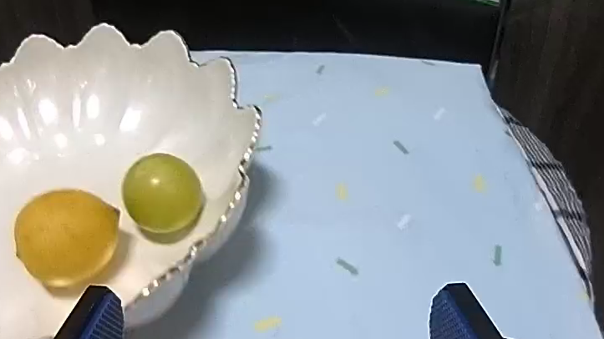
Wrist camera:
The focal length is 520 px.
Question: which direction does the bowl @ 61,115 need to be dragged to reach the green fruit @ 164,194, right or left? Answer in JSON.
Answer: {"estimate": "right"}

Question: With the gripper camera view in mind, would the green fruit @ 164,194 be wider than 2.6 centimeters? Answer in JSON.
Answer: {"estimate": true}

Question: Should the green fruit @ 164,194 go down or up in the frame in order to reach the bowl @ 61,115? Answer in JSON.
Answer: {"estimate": "up"}

